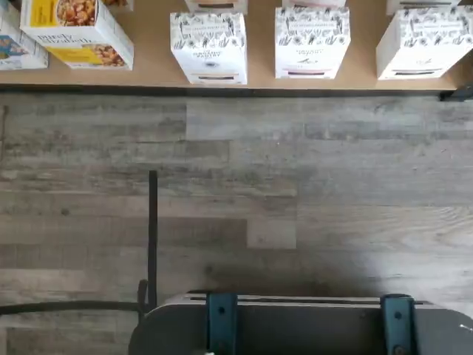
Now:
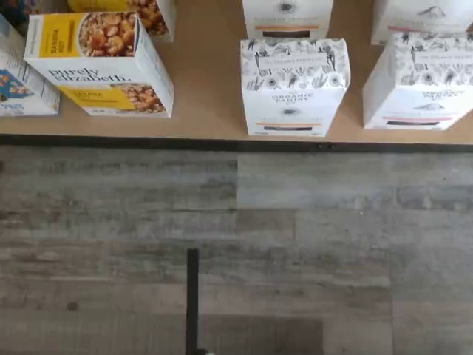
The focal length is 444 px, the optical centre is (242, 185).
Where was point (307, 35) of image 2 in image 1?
[232, 6]
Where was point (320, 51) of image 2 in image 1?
[223, 21]
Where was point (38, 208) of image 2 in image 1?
[35, 140]
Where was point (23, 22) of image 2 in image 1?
[17, 1]
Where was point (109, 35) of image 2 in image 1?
[77, 11]
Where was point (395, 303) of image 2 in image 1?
[299, 207]
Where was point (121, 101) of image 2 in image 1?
[92, 57]
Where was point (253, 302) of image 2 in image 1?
[197, 208]
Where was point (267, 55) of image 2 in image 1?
[187, 23]
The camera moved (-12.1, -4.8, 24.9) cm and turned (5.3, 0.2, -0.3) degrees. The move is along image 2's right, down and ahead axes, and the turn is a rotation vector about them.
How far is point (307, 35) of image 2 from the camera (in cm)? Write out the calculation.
In image 1: (232, 6)
Lens distortion: small
Corrected for the turn = (232, 6) rotated by (-5.3, -0.2, 0.3) degrees = (232, 52)
Disparity in x = 232 - 307 = -75 px
Pixels from centre = 232 - 242 = -10 px
Depth = (focal length × move right - pixels from centre × move ahead) / disparity = (444 × (-12.1) - (-10) × 24.9) / (-75) = (-5372.4 - (-249)) / (-75) = -5123.4 / (-75) = 68.3 cm
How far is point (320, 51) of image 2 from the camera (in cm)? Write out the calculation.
In image 1: (223, 21)
Lens distortion: small
Corrected for the turn = (223, 21) rotated by (-5.3, -0.2, 0.3) degrees = (223, 66)
Disparity in x = 223 - 320 = -97 px
Pixels from centre = 223 - 242 = -19 px
Depth = (focal length × move right - pixels from centre × move ahead) / disparity = (444 × (-12.1) - (-19) × 24.9) / (-97) = (-5372.4 - (-473.1)) / (-97) = -4899.3 / (-97) = 50.5 cm
